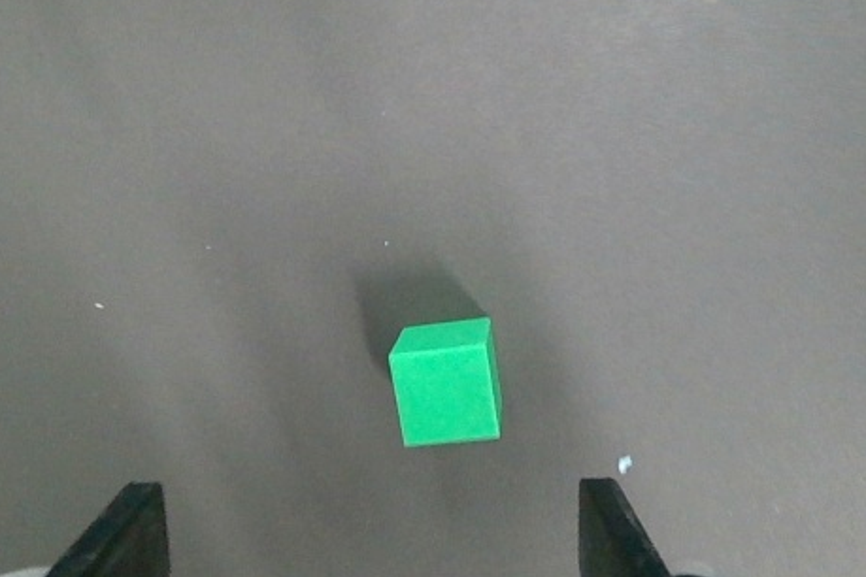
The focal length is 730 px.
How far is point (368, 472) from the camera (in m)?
0.301
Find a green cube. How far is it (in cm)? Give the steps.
Position in the image: (442, 361)
Endpoints: (438, 323), (453, 442)
Span in the image = √((453 − 438)² + (442 − 323)²) = 120 px
Real span ≈ 4.5 cm
Depth = focal length × real span ÷ span in the image = 730 × 4.5 ÷ 120 = 27.4 cm
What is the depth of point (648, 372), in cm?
28.0
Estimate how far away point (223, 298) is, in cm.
29.5
